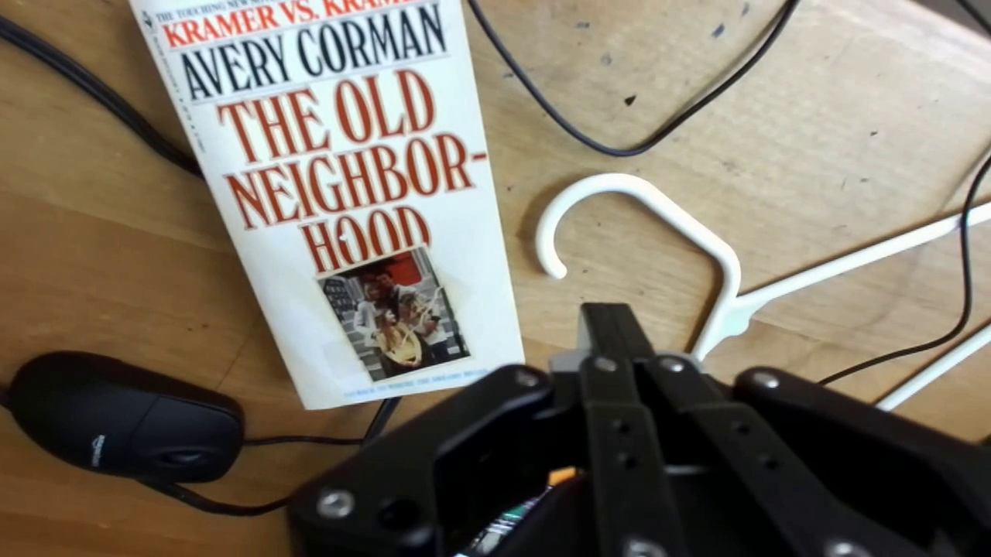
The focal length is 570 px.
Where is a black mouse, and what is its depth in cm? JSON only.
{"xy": [128, 418], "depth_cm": 26.3}
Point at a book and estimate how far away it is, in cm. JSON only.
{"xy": [348, 193], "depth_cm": 21.9}
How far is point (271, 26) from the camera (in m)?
0.19
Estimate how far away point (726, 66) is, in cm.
22.5
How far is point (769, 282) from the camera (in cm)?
27.9
